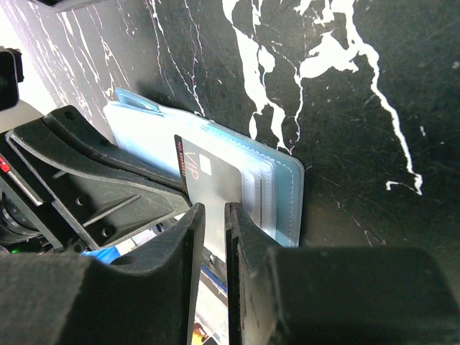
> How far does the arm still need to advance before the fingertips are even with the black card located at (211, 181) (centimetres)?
about 1.5 centimetres
